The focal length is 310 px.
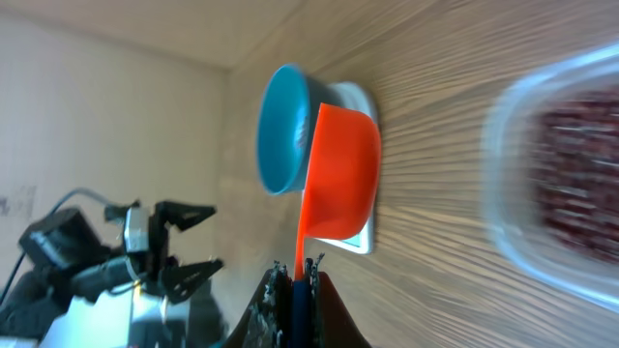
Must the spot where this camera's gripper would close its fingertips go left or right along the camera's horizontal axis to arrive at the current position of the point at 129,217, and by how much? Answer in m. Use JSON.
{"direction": "left", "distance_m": 0.218}

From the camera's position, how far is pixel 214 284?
1077 millimetres

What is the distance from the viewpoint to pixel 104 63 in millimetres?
909

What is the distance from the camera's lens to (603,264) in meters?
0.164

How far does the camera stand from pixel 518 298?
0.232 metres

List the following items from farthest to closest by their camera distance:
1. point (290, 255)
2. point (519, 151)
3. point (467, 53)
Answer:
point (290, 255), point (467, 53), point (519, 151)

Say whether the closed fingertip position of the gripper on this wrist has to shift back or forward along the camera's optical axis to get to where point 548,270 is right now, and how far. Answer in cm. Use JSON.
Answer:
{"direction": "forward", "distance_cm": 6.3}

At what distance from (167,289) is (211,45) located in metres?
0.707

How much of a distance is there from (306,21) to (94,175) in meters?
0.787

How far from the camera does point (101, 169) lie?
3.120 feet

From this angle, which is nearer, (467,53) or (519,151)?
(519,151)

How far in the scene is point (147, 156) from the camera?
39.79 inches

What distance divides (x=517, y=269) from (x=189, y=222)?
0.436 meters

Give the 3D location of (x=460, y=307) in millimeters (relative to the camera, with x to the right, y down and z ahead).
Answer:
(134, 118, 272)

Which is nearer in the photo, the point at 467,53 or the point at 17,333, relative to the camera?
the point at 467,53

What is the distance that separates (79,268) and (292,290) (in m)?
0.461

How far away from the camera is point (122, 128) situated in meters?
0.961

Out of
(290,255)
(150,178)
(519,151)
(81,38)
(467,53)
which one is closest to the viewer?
(519,151)

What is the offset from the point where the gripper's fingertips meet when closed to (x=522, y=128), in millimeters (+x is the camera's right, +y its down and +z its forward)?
(128, -61, 89)

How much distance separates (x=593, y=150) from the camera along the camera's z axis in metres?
0.167

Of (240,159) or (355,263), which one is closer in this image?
(355,263)

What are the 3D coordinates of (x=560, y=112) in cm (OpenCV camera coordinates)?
(14.5, -3.4, 17.8)

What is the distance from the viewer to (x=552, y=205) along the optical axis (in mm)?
182

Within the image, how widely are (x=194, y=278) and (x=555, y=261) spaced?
392 mm

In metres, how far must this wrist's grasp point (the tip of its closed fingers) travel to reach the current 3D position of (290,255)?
0.495

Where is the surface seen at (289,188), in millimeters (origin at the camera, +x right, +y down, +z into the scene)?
(-21, 19, 374)

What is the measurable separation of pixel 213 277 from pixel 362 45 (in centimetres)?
95.3
